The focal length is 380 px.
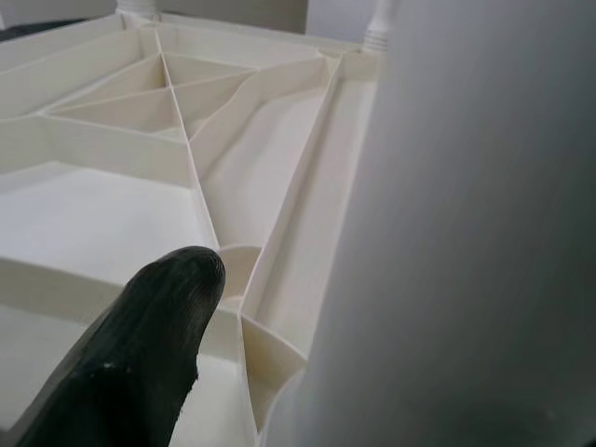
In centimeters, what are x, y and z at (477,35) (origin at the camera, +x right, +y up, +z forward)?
(3.2, 3.3, 6.7)

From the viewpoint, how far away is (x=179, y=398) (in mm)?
70

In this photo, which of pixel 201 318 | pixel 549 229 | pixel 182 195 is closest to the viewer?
pixel 549 229

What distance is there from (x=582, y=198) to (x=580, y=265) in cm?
1.1

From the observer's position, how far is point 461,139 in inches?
2.70

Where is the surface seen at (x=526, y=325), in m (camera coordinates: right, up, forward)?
(0.040, -0.019, 0.065)

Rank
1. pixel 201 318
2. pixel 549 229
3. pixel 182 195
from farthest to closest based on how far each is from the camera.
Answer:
pixel 182 195 > pixel 201 318 > pixel 549 229

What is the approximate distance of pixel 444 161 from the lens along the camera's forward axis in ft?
0.239

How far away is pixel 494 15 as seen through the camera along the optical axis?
2.49 inches

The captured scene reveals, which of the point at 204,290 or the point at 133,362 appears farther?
the point at 204,290

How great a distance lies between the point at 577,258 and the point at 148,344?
0.070 meters

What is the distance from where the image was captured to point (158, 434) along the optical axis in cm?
6.3

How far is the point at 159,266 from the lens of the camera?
7.8 cm

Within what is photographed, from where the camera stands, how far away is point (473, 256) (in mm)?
68

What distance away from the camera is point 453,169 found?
7.0 centimetres

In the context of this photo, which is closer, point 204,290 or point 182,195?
point 204,290

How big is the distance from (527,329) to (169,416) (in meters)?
0.065

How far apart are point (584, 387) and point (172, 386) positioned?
77mm

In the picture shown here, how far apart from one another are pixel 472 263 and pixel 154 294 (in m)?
0.059

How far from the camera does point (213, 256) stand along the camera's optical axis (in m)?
0.093

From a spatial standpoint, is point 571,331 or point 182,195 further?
point 182,195

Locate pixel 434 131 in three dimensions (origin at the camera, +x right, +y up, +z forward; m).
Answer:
(0.028, 0.018, 0.077)
